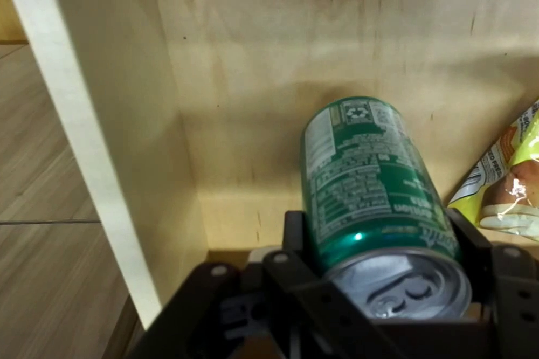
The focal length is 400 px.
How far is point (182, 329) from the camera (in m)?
0.092
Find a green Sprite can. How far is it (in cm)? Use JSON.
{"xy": [383, 237], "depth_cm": 12.3}
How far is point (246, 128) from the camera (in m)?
0.231
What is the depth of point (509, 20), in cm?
19.3
